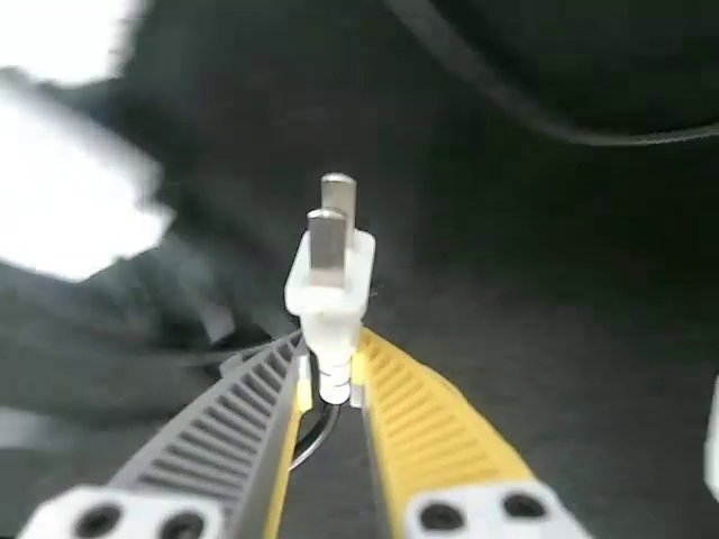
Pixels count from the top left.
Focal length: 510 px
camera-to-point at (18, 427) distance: 6.9 inches.
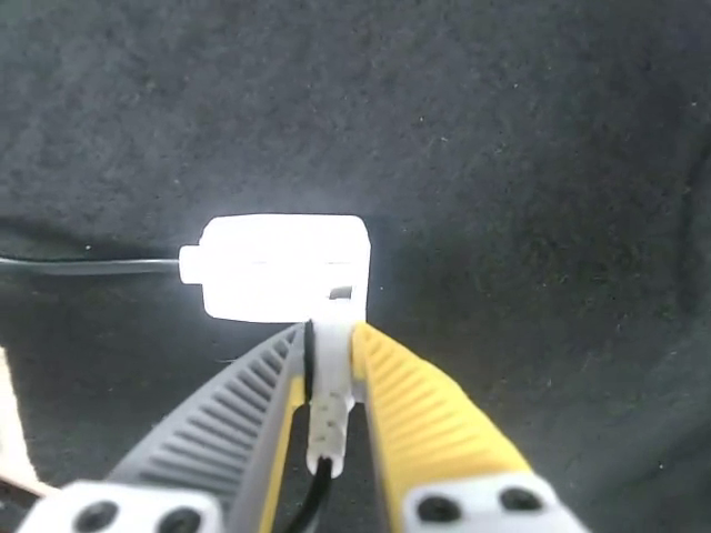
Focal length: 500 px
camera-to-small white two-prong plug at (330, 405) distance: 5.0 inches.
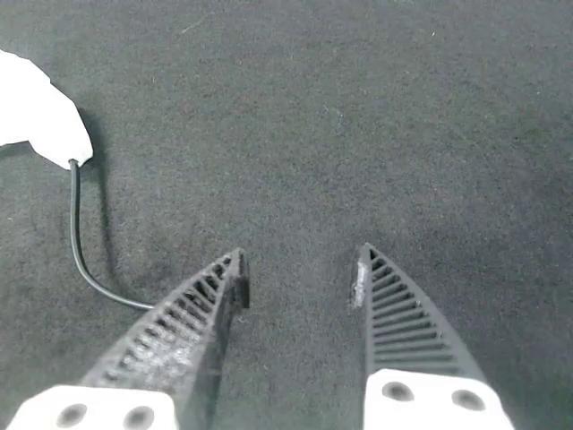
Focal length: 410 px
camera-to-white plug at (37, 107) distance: 9.5 inches.
